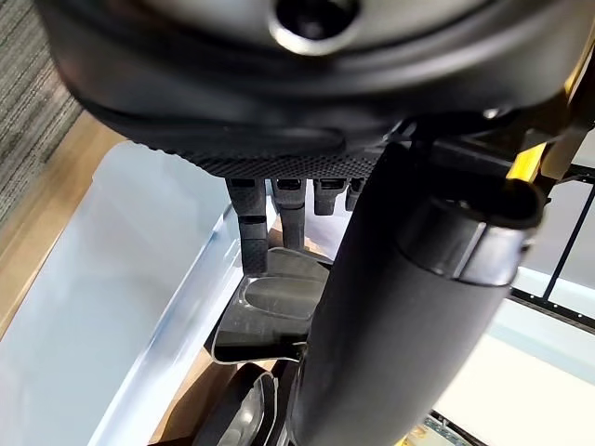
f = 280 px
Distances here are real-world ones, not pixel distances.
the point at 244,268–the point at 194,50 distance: 150 millimeters
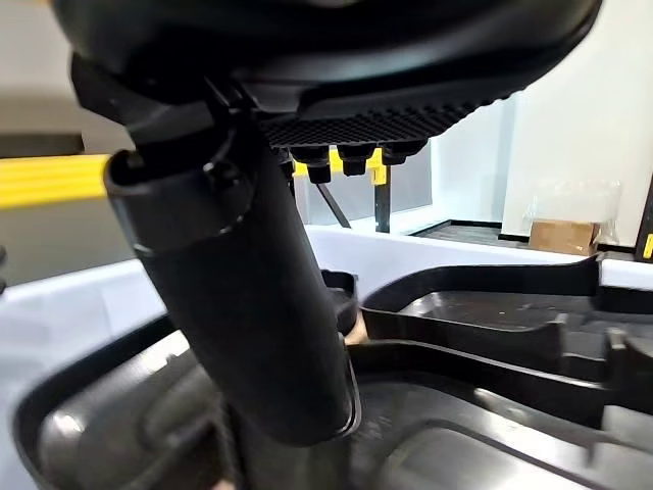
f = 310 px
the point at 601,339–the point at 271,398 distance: 186 millimeters
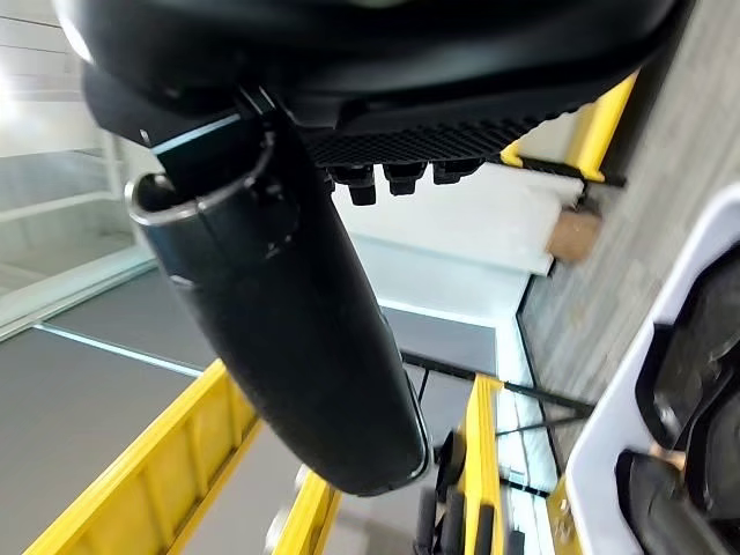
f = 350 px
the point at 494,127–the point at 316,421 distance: 65 millimeters
